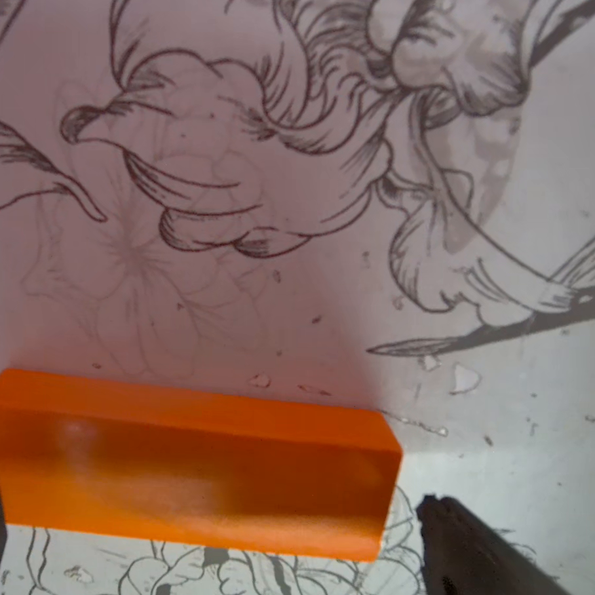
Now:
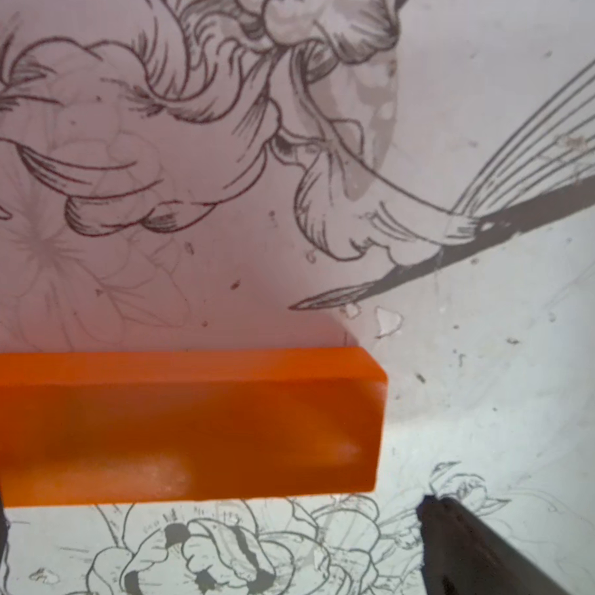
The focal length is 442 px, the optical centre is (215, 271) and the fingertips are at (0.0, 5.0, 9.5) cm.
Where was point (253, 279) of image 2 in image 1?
[336, 316]
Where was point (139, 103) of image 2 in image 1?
[252, 126]
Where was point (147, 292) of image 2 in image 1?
[227, 313]
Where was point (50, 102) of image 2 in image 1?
[164, 112]
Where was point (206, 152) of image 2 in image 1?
[310, 183]
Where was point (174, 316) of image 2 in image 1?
[250, 341]
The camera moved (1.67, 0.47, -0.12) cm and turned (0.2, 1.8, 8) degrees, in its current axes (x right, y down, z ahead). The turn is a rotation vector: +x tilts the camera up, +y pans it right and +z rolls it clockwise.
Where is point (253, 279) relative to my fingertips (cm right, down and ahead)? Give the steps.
Match in image 1: (336, 316)
Lens distortion: small
Without the rotation = (336, 316) rotated by (-0.2, -1.8, -8) degrees = (326, 301)
Disparity in x = 326 - 253 = 73 px
Pixels from centre = 326 - 215 = 111 px
Depth = (focal length * move right - pixels from centre * move ahead) / disparity = (442 * 1.67 - 111 * (-0.12)) / 73 = (738.14 - (-13.32)) / 73 = 751.46 / 73 = 10.3 cm
Right of the camera = (x - centre x) * depth / focal length = (253 - 215) * 10.3 / 442 = 0.9 cm
Down from the camera = (y - centre y) * depth / focal length = (279 - 271) * 10.3 / 442 = 0.2 cm
Offset = (right, down, depth) - fingertips = (0.9, 0.2, 10.3) - (0.0, 5.0, 9.5) = (0.9, -4.8, 0.8) cm
Is that point where the fingertips would close? no
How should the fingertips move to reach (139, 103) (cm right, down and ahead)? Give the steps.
Match in image 1: (252, 126)
Lens distortion: small
Without the rotation = (252, 126) rotated by (-0.2, -1.8, -8) degrees = (218, 125)
Disparity in x = 218 - 139 = 79 px
Pixels from centre = 218 - 215 = 3 px
Depth = (focal length * move right - pixels from centre * move ahead) / disparity = (442 * 1.67 - 3 * (-0.12)) / 79 = (738.14 - (-0.36)) / 79 = 738.5 / 79 = 9.3 cm
Right of the camera: about -1.6 cm
Down from the camera: about -3.3 cm
Offset = (right, down, depth) - fingertips = (-1.6, -3.3, 9.3) - (0.0, 5.0, 9.5) = (-1.6, -8.3, -0.2) cm
Is that point where the fingertips would close? no
